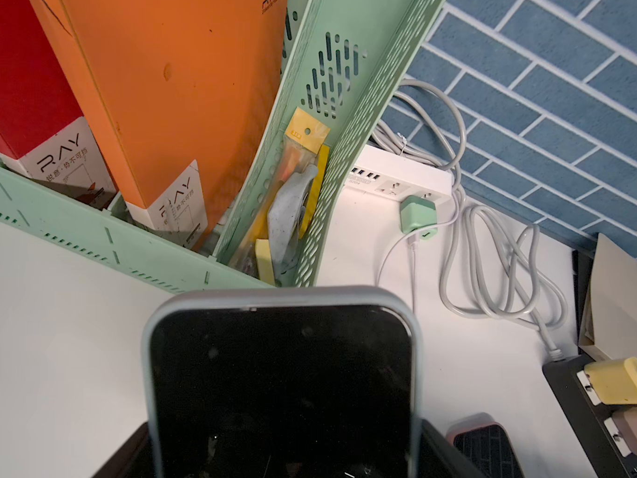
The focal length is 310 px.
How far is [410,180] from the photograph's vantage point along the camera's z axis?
0.412m

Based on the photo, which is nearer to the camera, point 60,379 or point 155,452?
point 155,452

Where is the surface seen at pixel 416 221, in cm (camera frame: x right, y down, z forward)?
(12.3, -1.9, 41.8)

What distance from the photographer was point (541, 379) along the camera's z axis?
41.4cm

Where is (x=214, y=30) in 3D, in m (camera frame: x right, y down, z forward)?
(-0.073, -0.135, 0.214)

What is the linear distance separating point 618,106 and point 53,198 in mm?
599

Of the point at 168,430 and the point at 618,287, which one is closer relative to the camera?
the point at 168,430

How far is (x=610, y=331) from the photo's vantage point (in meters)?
0.475

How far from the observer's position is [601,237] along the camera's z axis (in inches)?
22.27

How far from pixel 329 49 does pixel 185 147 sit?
20.5cm

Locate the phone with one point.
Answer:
(283, 384)

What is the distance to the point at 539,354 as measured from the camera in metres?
0.431

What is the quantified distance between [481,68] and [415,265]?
24.6 cm

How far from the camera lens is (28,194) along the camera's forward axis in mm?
205

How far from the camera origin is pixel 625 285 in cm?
54.1

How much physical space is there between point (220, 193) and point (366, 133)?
15.0 centimetres

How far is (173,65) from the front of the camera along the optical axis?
188mm

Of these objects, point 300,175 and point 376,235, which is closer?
point 300,175
